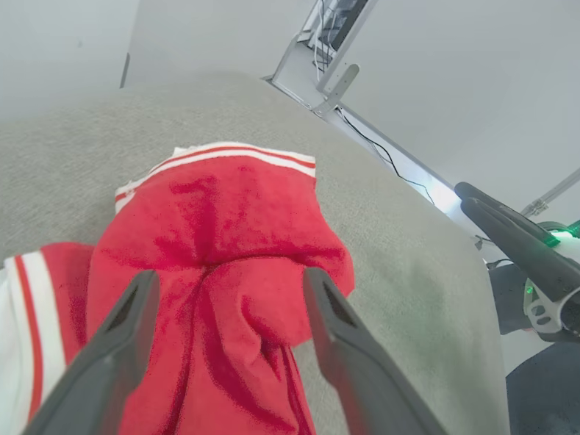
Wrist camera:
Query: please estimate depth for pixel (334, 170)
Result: 49.4 centimetres
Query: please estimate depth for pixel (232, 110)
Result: 46.0 centimetres
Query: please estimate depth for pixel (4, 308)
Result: 15.6 centimetres
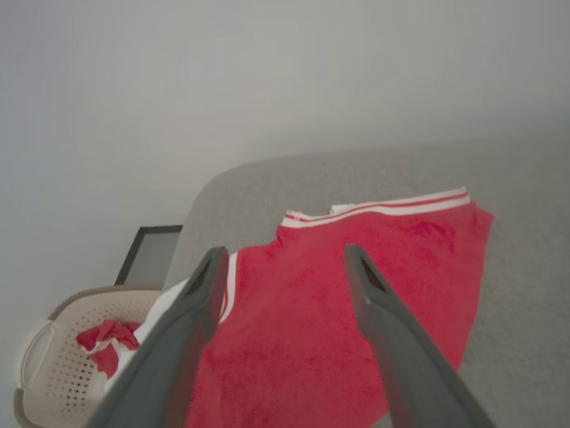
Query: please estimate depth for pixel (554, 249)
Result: 25.7 centimetres
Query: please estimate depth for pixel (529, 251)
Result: 26.0 centimetres
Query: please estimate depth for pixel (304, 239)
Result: 27.9 centimetres
